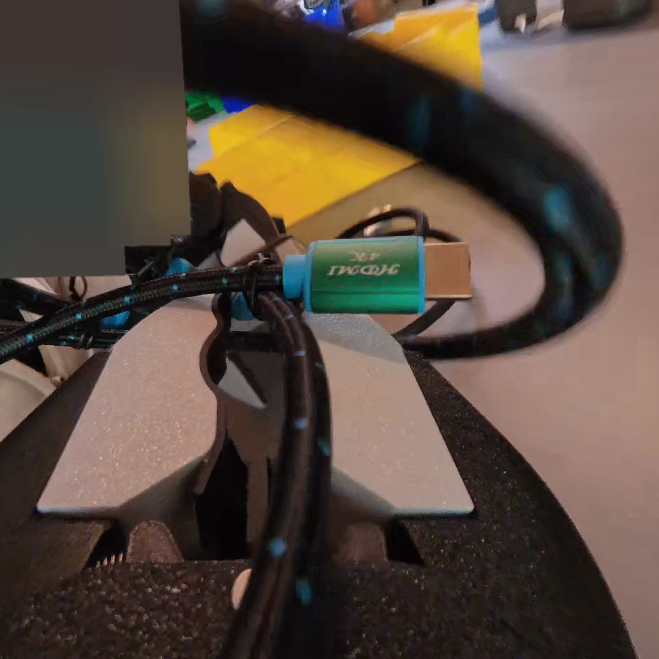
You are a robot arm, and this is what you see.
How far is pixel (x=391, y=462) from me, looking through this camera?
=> Looks like 75 mm.
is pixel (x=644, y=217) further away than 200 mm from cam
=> yes
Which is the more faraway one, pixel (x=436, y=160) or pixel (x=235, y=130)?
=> That would be pixel (x=235, y=130).
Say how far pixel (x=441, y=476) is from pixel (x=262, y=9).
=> That's roughly 79 mm.
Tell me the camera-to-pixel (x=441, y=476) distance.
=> I'd say 74 mm.
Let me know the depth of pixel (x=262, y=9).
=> Looks like 60 mm.
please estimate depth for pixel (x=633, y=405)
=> Roughly 185 mm from the viewpoint.
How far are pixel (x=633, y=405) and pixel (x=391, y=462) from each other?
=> That's roughly 152 mm.
